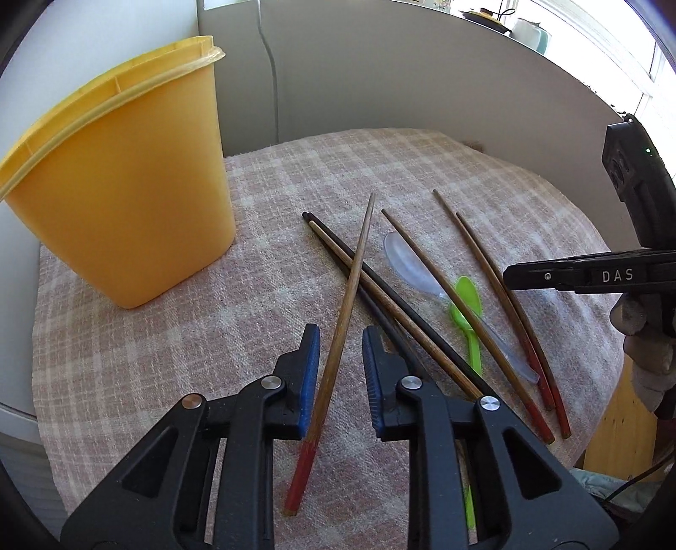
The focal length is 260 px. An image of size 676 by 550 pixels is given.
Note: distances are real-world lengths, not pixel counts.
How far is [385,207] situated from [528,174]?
25.7 cm

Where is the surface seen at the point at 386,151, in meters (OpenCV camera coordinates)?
(0.054, -0.131, 0.271)

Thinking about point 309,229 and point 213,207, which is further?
point 309,229

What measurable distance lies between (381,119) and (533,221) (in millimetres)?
277

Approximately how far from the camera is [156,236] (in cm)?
11.8

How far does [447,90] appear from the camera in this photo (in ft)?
0.98

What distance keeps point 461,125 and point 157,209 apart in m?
0.42

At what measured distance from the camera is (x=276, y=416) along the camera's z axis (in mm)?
63

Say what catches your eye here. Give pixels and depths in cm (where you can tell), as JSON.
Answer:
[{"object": "checked cloth", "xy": [271, 212], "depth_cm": 20.3}, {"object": "yellow container", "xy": [127, 191], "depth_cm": 8.6}, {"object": "green spoon", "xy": [467, 287], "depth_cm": 17.3}, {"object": "clear spoon", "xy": [408, 262]}]

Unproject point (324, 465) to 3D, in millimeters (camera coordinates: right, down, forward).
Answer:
(-8, 105, 109)

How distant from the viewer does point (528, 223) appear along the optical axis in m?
0.23

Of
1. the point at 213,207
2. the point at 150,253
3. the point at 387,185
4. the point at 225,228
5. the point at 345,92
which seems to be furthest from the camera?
the point at 345,92

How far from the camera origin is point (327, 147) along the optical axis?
0.26 meters

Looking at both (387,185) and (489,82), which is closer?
(387,185)

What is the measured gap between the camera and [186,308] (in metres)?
0.15

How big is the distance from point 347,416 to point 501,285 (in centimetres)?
14.9

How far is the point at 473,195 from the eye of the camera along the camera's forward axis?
244 millimetres

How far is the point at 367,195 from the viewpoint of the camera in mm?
224
